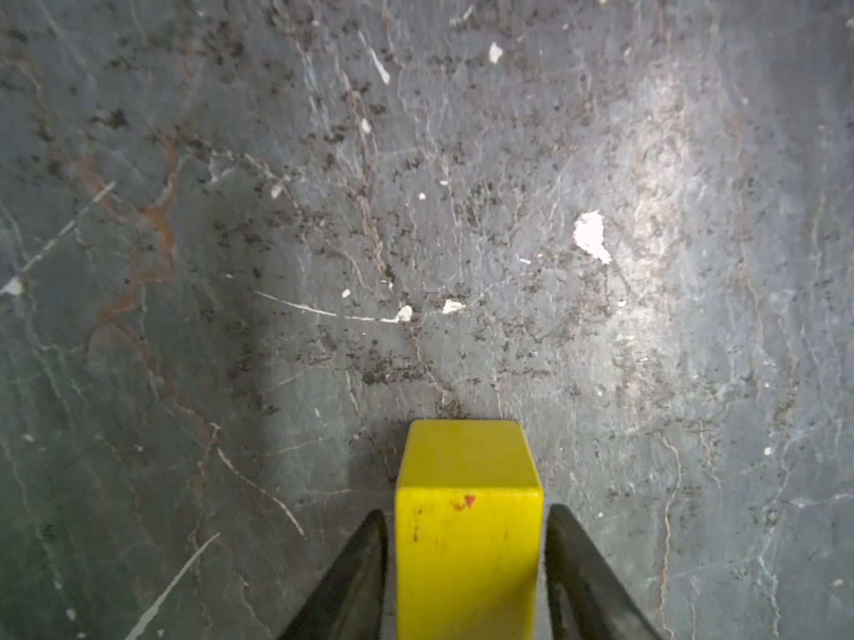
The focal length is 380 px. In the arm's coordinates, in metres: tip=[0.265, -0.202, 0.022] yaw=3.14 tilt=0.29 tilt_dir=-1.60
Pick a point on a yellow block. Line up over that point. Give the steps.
Yellow block: at (468, 547)
Going straight down, the gripper lands at: (466, 533)
Error right in the image ≈ 0.000 m
Error up in the image ≈ 0.012 m (measured parallel to the ground, though from here the point appears below the landing spot)
Image right, in the arm's axes = (cos(yaw), sin(yaw)) = (cos(3.14), sin(3.14)) = (-1.000, 0.002)
Image up, in the arm's axes = (-sin(yaw), cos(yaw)) = (-0.002, -1.000)
Move = error right × image right + error up × image up = 0.000 × (-1.000, 0.002) + 0.012 × (-0.002, -1.000) = (0.000, -0.012) m
New position = tip + move = (0.265, -0.202) + (0.000, -0.012) = (0.265, -0.214) m
Distance to move = √(0.000² + (-0.012)²) = 0.012 m
Lined up already (within 0.02 m)? 0.012 < 0.02, so yes
